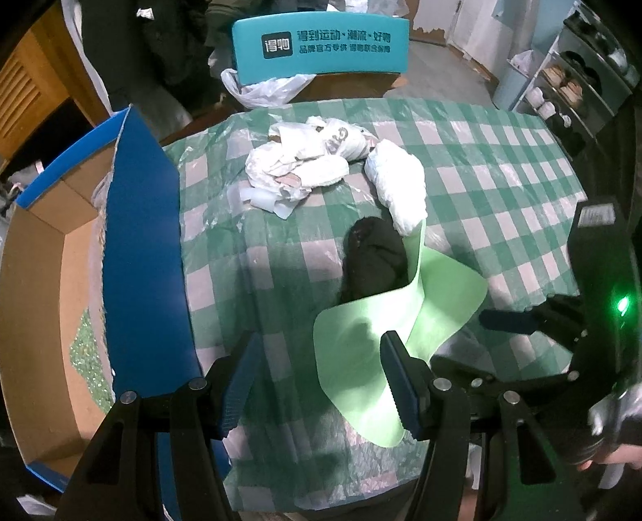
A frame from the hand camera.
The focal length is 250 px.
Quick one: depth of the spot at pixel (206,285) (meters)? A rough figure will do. 0.20 m
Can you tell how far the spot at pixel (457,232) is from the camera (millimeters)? 239 mm
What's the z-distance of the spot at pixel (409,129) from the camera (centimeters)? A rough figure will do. 27 cm
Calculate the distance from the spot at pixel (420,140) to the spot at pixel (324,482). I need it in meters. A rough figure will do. 0.37 m
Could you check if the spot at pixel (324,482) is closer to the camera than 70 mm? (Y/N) N
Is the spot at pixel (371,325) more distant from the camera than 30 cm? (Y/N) N
